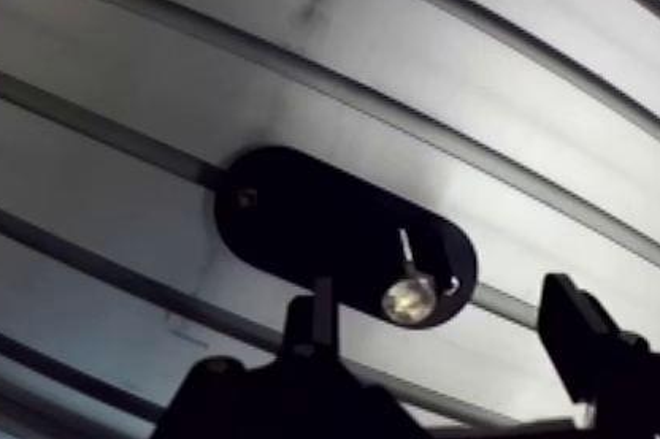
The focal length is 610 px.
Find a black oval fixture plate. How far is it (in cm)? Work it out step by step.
Location: (308, 222)
Edges: (219, 184), (470, 295)
Apparent span = √((470 - 219)² + (295 - 184)²) = 274 px
Actual span ≈ 10.4 cm
Distance = focal length × actual span / apparent span = 610 × 10.4 / 274 = 23.2 cm
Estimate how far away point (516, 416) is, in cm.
25.6
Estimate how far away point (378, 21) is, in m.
0.22
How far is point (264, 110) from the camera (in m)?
0.22
